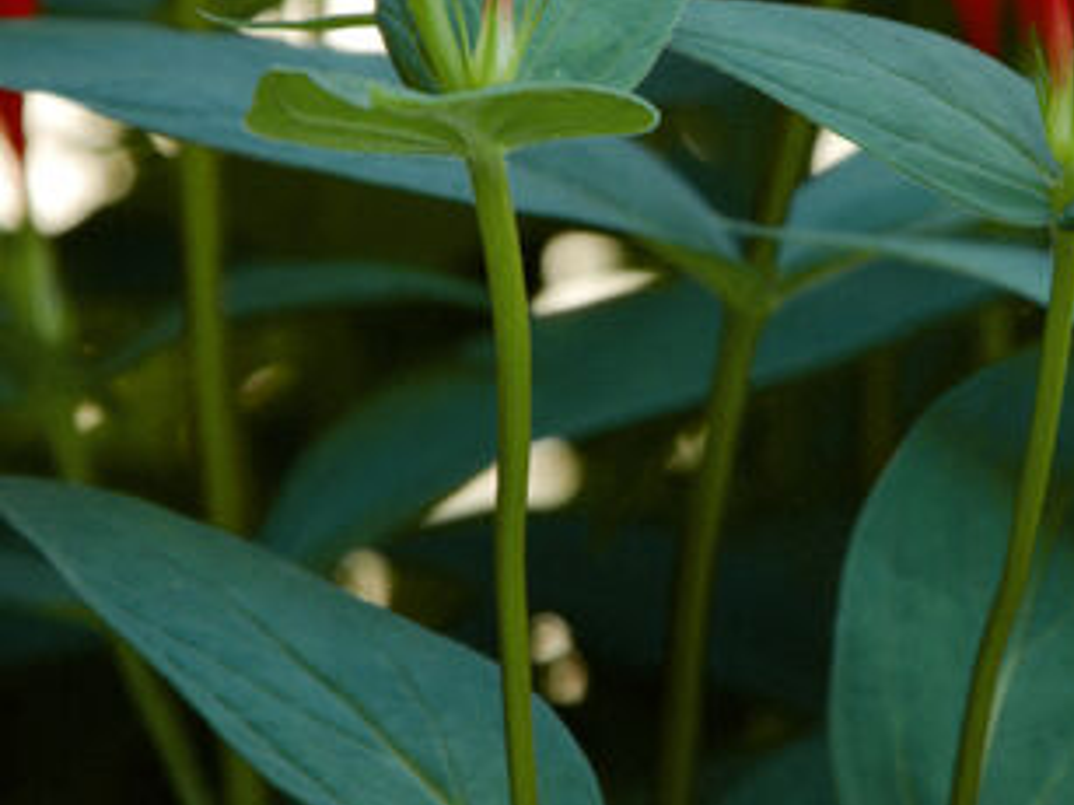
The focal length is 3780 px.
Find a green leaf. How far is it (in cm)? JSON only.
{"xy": [575, 397], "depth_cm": 30.6}
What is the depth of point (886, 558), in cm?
27.0
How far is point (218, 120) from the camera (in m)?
0.258
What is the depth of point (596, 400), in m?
0.304
